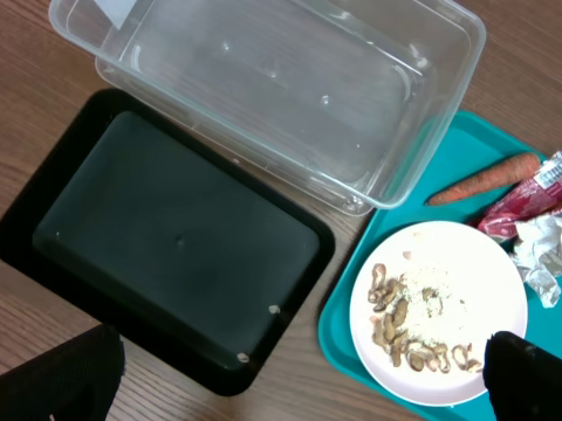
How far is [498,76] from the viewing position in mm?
414

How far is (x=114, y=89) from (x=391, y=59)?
0.286 metres

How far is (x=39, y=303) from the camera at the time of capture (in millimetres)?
382

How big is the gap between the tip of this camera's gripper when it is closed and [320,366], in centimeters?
32.4

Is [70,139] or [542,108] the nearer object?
[70,139]

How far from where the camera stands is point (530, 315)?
0.397 m

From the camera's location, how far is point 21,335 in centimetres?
38.0

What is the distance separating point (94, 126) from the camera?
384 mm

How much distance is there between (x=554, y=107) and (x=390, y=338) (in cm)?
32.3

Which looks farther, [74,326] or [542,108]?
[542,108]

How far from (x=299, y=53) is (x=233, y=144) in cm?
12.3

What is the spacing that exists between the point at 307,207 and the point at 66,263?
0.806ft

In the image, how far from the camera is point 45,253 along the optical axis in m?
0.386

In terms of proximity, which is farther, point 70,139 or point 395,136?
point 395,136

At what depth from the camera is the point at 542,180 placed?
0.390m

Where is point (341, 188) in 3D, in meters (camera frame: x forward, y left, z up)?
(0.308, -0.049, 0.018)

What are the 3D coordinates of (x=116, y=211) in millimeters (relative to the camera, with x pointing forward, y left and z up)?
(391, 164, -1)

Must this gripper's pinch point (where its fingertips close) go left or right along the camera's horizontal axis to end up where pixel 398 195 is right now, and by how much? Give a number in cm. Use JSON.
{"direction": "right", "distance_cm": 8.9}

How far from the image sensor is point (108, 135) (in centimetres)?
39.4

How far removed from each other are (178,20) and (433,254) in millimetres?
363

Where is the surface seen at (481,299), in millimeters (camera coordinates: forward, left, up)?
(387, -213, -95)

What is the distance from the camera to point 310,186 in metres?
0.387

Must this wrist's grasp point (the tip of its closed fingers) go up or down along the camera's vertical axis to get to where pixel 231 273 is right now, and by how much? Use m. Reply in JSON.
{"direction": "down", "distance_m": 0.030}

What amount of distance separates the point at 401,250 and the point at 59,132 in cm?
36.7

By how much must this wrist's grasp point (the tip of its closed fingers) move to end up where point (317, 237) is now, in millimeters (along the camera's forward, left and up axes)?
(299, -34, 5)
